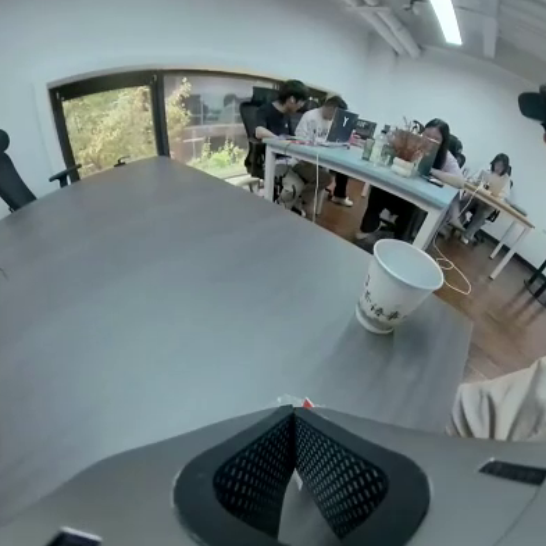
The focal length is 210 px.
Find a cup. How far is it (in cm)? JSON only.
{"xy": [398, 285], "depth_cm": 18.5}
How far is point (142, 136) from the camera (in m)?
1.34
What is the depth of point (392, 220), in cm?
199.6
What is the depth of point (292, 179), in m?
1.53
